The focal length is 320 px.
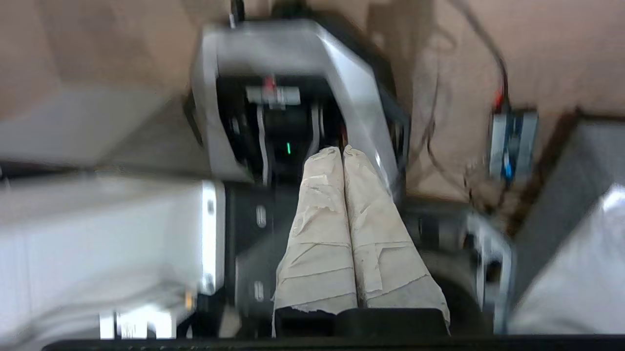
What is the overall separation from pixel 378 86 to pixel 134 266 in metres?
0.526

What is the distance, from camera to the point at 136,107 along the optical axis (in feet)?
3.513

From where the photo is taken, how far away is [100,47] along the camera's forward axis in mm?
1073

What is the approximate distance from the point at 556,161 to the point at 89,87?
1591 mm

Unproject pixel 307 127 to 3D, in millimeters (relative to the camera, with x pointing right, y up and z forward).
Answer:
(-16, 125, 781)

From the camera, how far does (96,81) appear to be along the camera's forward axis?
1.191 m

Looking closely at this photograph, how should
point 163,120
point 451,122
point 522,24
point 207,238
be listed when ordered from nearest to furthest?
point 207,238 → point 522,24 → point 451,122 → point 163,120

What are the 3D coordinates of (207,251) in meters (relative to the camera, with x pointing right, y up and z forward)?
(-0.130, -0.090, 0.381)

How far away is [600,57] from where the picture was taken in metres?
0.664

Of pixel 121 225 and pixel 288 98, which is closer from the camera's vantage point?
pixel 121 225

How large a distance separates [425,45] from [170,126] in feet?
2.769

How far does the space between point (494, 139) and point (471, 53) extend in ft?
0.766

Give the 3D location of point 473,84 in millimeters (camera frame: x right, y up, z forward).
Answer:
(402, 236, 784)

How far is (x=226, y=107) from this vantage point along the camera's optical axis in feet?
2.510

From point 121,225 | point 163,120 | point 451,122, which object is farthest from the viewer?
point 163,120

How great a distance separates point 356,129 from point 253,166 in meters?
0.346

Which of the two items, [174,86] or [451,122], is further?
[174,86]

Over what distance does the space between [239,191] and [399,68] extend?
0.621 meters

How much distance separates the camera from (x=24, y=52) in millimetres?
1209

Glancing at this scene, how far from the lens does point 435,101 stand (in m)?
0.845

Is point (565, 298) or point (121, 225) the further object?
point (565, 298)

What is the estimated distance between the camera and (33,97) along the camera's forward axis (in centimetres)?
138.4

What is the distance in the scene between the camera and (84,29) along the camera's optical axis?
1.043 m
